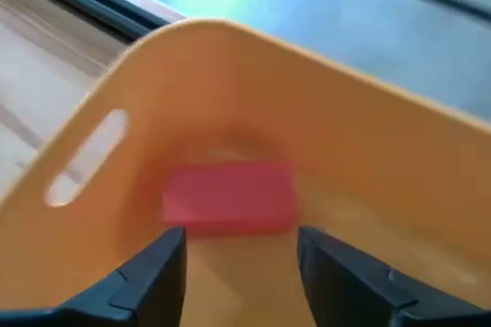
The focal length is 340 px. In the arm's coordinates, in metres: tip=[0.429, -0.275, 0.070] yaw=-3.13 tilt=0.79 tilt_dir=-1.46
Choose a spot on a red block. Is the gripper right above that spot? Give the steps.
Red block: pixel (229, 197)
Going straight down, the gripper lands at: (249, 275)
Error right in the picture: about -0.008 m
Error up in the picture: about 0.030 m
Picture right, in the arm's axes = (cos(yaw), sin(yaw)) = (cos(-3.13), sin(-3.13)) = (-1.000, -0.012)
Picture up, in the arm's axes = (-sin(yaw), cos(yaw)) = (0.012, -1.000)
Move = error right * picture right + error up * picture up = -0.008 * (-1.000, -0.012) + 0.030 * (0.012, -1.000) = (0.008, -0.030) m
Goal = tip + move = (0.429, -0.275) + (0.008, -0.030) = (0.437, -0.305) m
Length of the move = sqrt(0.008^2 + (-0.030)^2) = 0.031 m
Lined up (within 0.02 m)? 0.031 >= 0.02, so no
